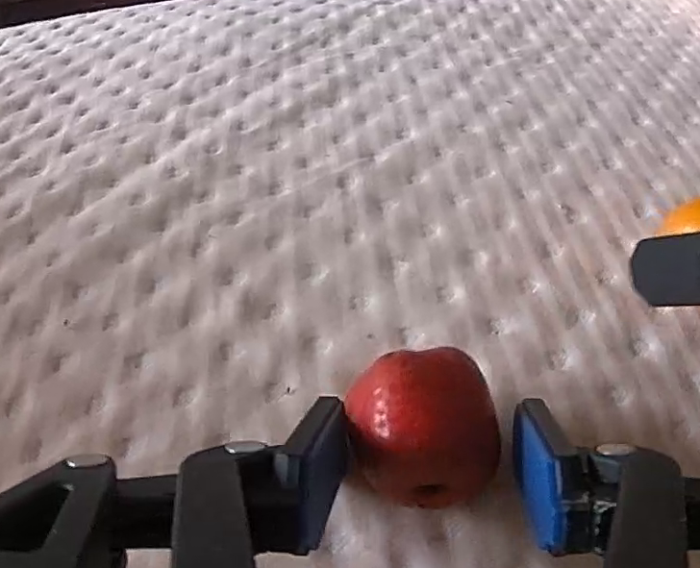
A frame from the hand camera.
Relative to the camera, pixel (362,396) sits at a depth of 14 centimeters.
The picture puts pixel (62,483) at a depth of 10 centimeters.
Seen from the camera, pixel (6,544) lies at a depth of 8 centimeters.
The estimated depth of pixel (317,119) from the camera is 29 centimeters.
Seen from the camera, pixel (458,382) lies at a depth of 14 centimeters.
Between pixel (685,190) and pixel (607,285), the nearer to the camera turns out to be pixel (607,285).
